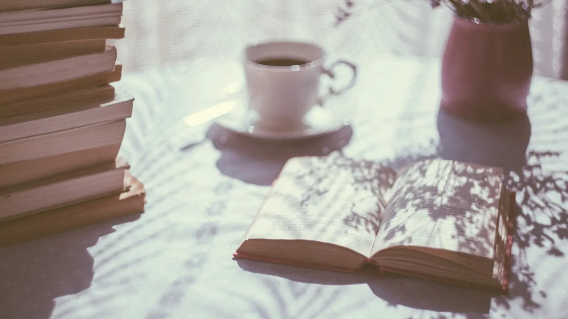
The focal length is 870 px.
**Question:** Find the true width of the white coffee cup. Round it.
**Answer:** ~12 centimeters

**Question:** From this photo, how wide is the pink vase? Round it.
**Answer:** ~10 centimeters

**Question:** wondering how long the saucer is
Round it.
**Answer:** ~15 centimeters

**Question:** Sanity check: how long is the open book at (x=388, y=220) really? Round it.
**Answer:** ~22 centimeters

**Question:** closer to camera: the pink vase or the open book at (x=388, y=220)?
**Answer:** the open book

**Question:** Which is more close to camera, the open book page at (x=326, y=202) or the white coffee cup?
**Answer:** the open book page

